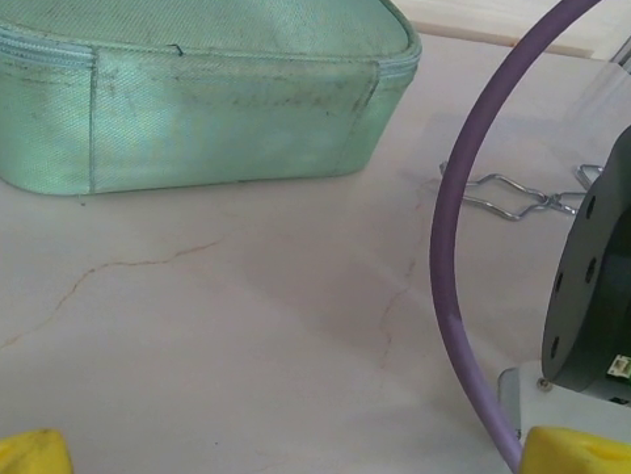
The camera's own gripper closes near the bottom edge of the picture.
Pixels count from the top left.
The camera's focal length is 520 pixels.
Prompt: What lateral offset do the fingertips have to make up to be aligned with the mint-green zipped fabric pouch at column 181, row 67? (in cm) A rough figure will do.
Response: left: 5

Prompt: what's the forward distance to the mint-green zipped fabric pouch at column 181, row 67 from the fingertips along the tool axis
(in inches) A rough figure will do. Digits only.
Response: 7

